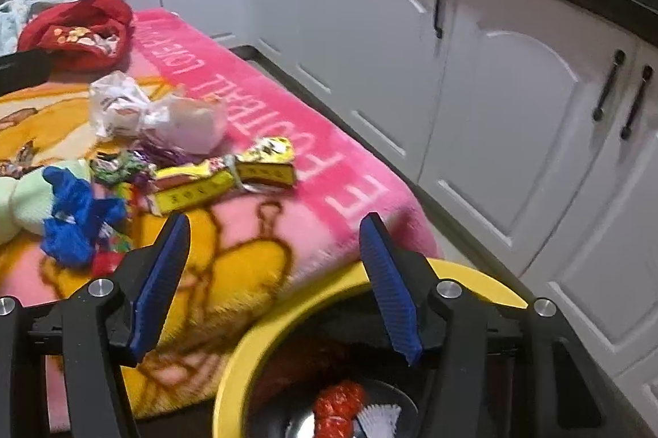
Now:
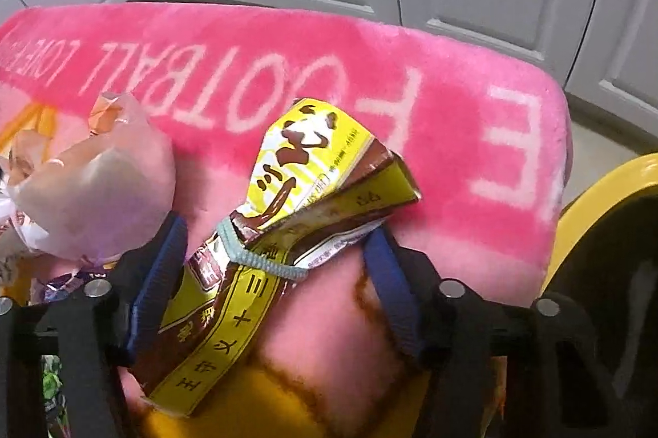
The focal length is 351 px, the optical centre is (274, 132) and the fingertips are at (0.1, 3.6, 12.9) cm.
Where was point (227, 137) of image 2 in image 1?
[250, 141]
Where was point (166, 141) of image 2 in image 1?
[226, 128]
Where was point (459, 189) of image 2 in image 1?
[320, 196]
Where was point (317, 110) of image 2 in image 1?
[285, 142]
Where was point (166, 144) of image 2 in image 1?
[225, 128]
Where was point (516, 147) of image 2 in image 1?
[357, 197]
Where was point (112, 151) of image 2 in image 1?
[211, 111]
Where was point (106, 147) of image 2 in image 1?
[209, 110]
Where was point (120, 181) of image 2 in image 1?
[205, 124]
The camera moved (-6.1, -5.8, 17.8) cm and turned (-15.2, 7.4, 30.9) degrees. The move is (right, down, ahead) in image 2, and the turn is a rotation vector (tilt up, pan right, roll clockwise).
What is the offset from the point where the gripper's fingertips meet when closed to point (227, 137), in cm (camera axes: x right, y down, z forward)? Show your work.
In image 1: (250, 141)
Lens distortion: small
Without the rotation = (250, 141) rotated by (15.2, -7.4, -30.9) degrees = (188, 74)
Shift in y = 74 - 137 = -63 px
Pixels from centre = 74 - 132 = -58 px
Depth = (focal length * move down - pixels from centre * move ahead) / shift = (351 * (-5.8) - (-58) * 17.8) / (-63) = (-2035.8 - (-1032.4)) / (-63) = -1003.4 / (-63) = 15.9 cm
Right of the camera = (x - centre x) * depth / focal length = (227 - 274) * 15.9 / 351 = -2.1 cm
Down from the camera = (y - centre y) * depth / focal length = (137 - 132) * 15.9 / 351 = 0.2 cm
From the fingertips = (right, down, depth) - fingertips = (-2.1, 0.2, 15.9) - (0.1, 3.6, 12.9) = (-2.2, -3.4, 3.0) cm
Between the fingers? no
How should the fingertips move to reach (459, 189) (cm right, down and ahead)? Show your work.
In image 1: (320, 196)
Lens distortion: too large to triangulate
Estimated depth: about 11.1 cm
Right of the camera: about 6.6 cm
Down from the camera: about 2.0 cm
From the fingertips = (right, down, depth) - fingertips = (6.6, 2.0, 11.1) - (0.1, 3.6, 12.9) = (6.5, -1.6, -1.8) cm
Between the fingers? no
